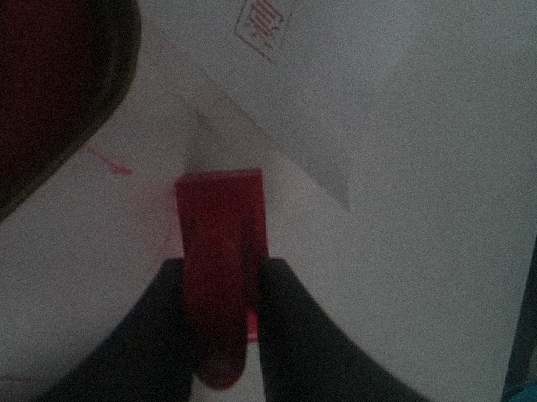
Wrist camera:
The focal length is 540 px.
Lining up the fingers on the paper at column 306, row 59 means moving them 2.8 centimeters right and 3.8 centimeters up.
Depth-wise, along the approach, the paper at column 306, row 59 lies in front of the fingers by 7.7 centimeters.
